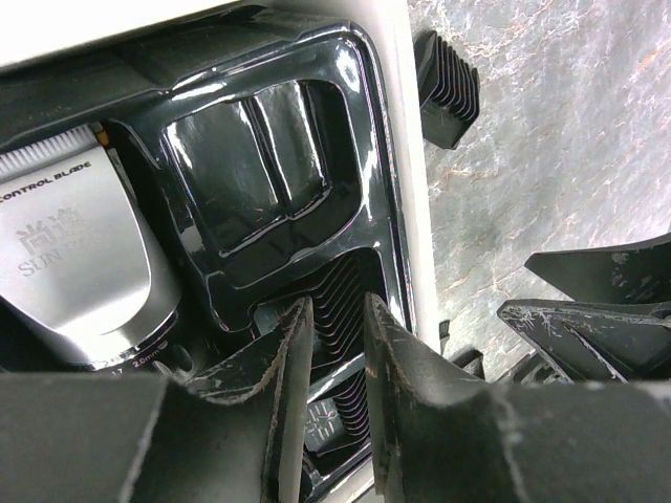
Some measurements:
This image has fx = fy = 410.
[request] How far from the camera would you say the spot at pixel 257,430 is in centimeters? Number only.
[reply] 6.5
[request] How far from the camera would you say the spot at pixel 6,206 is in centimeters? Number only.
[reply] 9.2
[request] How far from the camera would you say the spot at pixel 451,307 is in centimeters? Number only.
[reply] 30.3
[request] How far from the camera would you say the spot at pixel 11,346 is in centimeters? Number only.
[reply] 9.6
